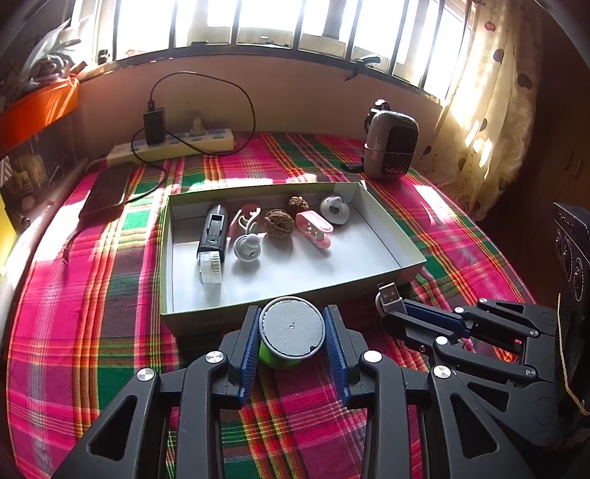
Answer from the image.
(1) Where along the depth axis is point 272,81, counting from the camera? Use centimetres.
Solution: 45.1 centimetres.
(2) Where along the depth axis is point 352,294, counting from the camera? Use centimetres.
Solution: 19.7 centimetres.
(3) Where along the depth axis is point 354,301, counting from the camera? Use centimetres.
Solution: 20.8 centimetres.
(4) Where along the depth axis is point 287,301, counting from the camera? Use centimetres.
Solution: 11.8 centimetres.
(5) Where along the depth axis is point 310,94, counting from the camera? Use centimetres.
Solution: 49.7 centimetres.
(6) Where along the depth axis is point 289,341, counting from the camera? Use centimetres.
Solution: 10.3 centimetres.
